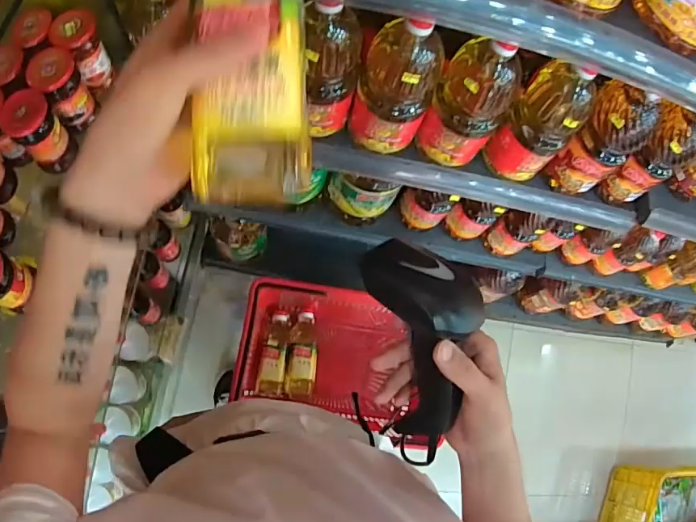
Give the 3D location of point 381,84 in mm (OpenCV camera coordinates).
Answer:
(49, -227, 619)

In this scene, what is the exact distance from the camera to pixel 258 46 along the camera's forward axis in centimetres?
22.7

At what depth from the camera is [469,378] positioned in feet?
1.19

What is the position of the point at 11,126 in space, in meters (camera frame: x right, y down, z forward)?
(-0.402, -0.160, 0.484)

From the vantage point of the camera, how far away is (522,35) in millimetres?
517

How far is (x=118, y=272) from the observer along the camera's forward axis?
0.978 feet

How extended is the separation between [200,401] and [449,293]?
1.51 m

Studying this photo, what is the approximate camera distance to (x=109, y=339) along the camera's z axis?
1.080 feet

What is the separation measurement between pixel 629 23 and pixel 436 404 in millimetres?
464

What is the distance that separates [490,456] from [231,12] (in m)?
0.39

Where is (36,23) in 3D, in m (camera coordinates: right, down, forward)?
(-0.405, -0.316, 0.509)

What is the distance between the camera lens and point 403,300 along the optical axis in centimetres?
36.9

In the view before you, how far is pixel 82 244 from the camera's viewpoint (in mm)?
257

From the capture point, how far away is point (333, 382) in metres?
1.36

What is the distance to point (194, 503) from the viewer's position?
0.34 meters
